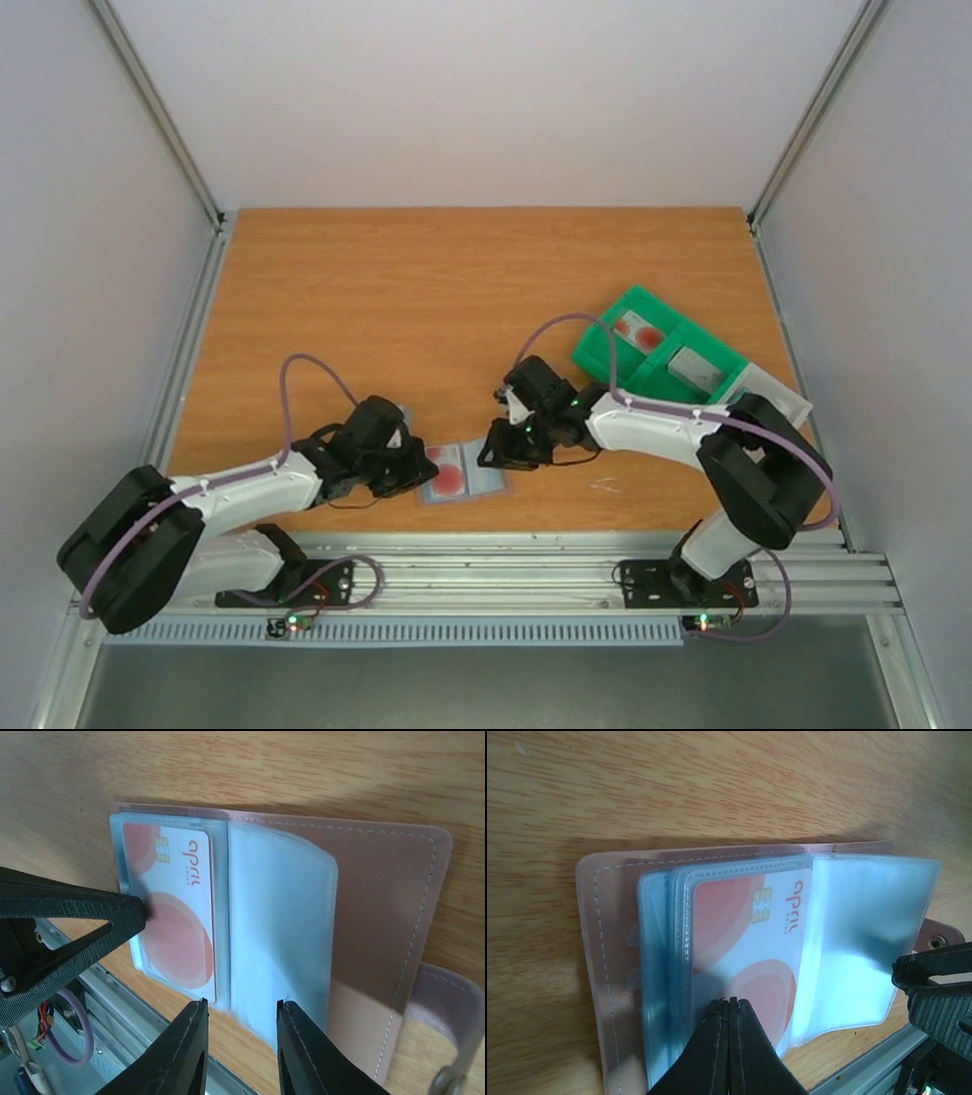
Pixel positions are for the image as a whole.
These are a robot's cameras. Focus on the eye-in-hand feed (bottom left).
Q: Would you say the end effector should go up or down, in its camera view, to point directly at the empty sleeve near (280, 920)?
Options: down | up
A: up
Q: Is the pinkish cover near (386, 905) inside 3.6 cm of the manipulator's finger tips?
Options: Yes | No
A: No
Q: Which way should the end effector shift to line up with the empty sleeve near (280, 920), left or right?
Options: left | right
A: right
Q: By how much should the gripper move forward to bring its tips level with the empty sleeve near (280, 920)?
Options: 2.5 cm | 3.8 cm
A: 2.5 cm
